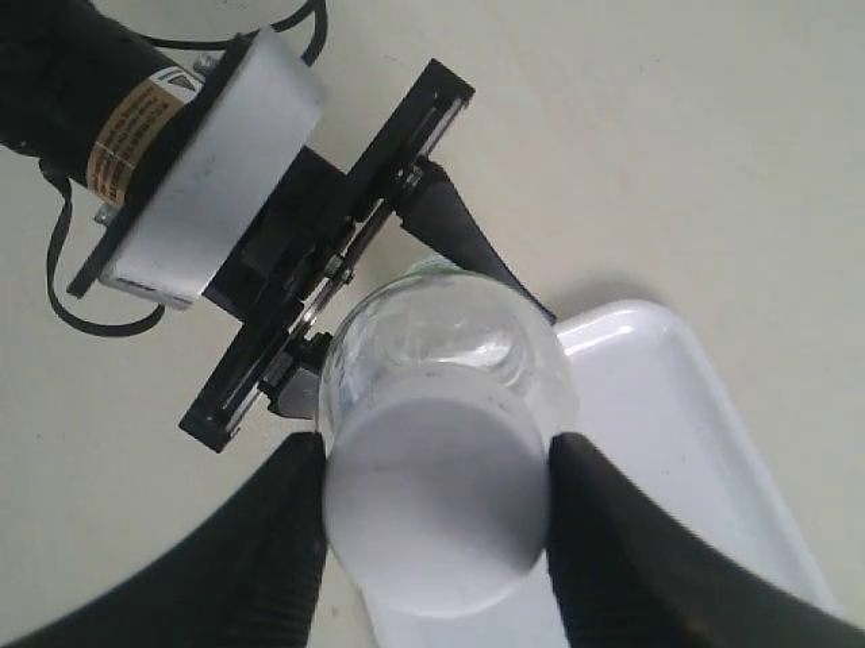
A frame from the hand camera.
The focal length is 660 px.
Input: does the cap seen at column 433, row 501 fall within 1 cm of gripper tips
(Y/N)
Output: N.
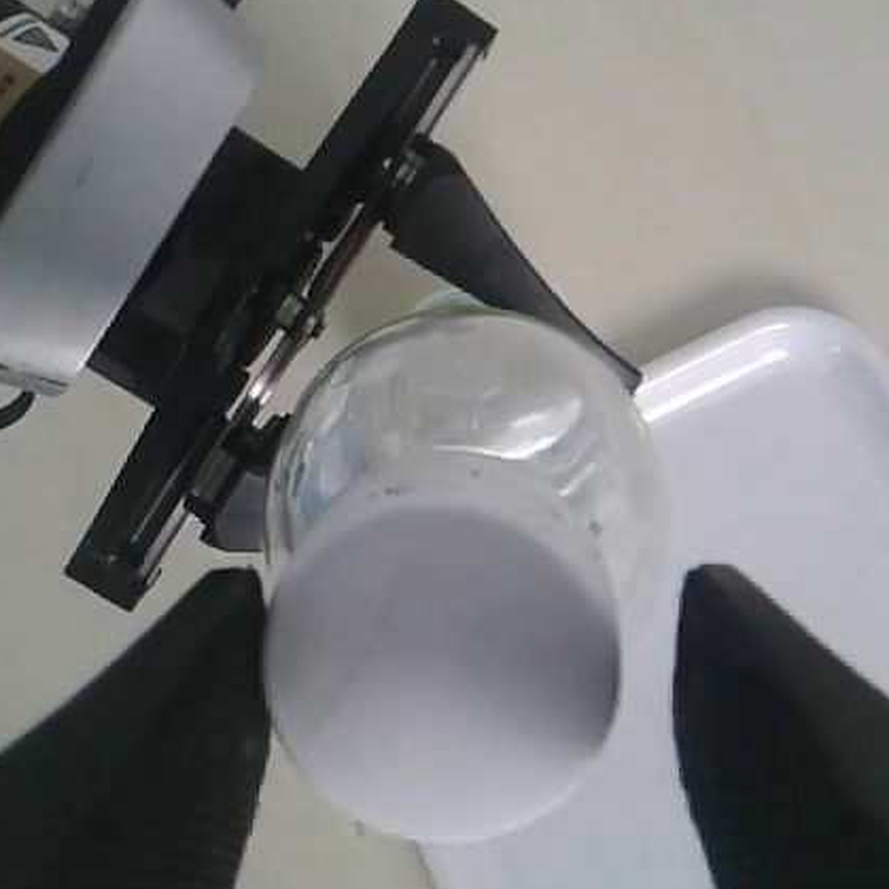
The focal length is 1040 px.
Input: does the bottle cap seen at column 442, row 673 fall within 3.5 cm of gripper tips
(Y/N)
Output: Y.
